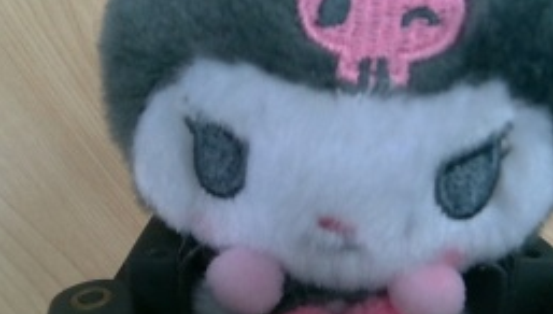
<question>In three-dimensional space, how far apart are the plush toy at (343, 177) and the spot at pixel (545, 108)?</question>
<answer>29 millimetres</answer>
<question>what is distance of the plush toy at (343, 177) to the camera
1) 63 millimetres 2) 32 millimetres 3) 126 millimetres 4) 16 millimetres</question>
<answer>1) 63 millimetres</answer>
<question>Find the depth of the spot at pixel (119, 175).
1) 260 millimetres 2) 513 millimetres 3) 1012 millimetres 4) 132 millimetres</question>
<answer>1) 260 millimetres</answer>
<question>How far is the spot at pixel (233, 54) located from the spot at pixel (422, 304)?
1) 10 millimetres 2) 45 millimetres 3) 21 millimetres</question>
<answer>2) 45 millimetres</answer>
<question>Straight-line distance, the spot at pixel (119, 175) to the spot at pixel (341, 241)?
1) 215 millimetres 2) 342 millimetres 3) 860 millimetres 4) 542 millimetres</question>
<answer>1) 215 millimetres</answer>
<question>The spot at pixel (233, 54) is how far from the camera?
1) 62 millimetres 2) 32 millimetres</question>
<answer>1) 62 millimetres</answer>
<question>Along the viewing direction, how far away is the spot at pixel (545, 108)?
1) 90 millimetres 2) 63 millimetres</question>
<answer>2) 63 millimetres</answer>
